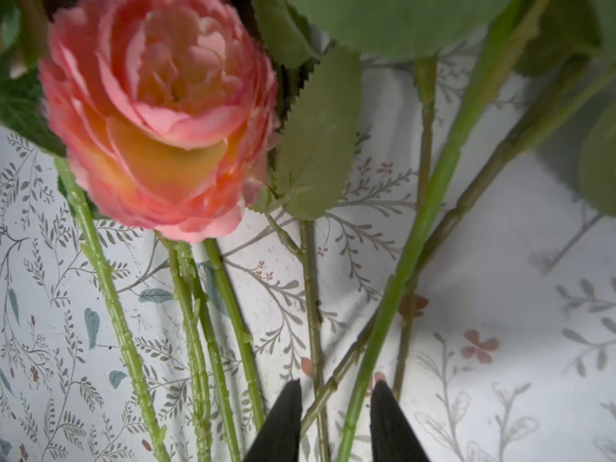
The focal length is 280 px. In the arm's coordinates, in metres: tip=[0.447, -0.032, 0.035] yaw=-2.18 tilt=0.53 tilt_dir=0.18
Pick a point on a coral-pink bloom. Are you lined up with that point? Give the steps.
Coral-pink bloom: pixel (157, 123)
Where the gripper would land: (356, 372)
Gap right in the image ~ -0.038 m
Gap up in the image ~ 0.081 m
Image right, in the arm's axes = (cos(yaw), sin(yaw)) = (cos(-2.18), sin(-2.18)) = (-0.572, -0.820)
Image up, in the arm's axes = (-sin(yaw), cos(yaw)) = (0.820, -0.572)
Move = gap right * image right + gap up * image up = -0.038 * (-0.572, -0.820) + 0.081 * (0.820, -0.572) = (0.088, -0.015) m
New position = tip + move = (0.447, -0.032) + (0.088, -0.015) = (0.535, -0.047) m
Distance to move = sqrt(0.088**2 + (-0.015)**2) = 0.089 m
Lined up (within 0.02 m)? 0.089 >= 0.02, so no
